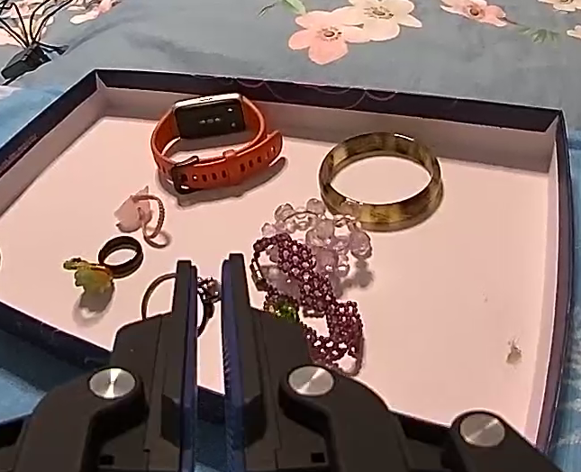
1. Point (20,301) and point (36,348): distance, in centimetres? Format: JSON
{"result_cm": 3.3}
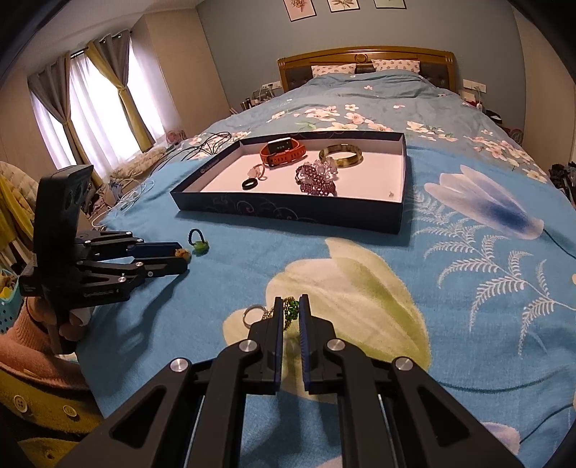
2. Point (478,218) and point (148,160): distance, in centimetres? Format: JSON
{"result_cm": 252.2}
